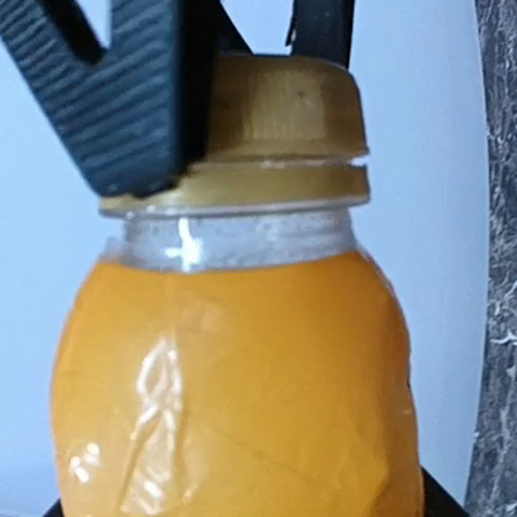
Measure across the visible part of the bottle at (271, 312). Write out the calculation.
True size ≈ 4.6 cm
Edge pixels: (72, 312), (400, 312)
Size in pixels = 400 − 72 = 328 px
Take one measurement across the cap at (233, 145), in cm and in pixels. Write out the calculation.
True size ≈ 1.9 cm
Edge pixels: (229, 56), (236, 206)
Size in pixels = √((236 − 229)² + (206 − 56)²) = 150 px
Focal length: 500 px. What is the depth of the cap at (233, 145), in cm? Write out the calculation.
Distance from the camera = focal length × true size ÷ size in pixels = 500 × 1.9 ÷ 150 = 6.3 cm
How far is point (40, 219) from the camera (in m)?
0.61
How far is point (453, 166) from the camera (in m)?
0.61
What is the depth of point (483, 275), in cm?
59.9
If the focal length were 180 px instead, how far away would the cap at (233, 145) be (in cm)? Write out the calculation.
Distance from the camera = focal length × true size ÷ size in pixels = 180 × 1.9 ÷ 150 = 2.3 cm
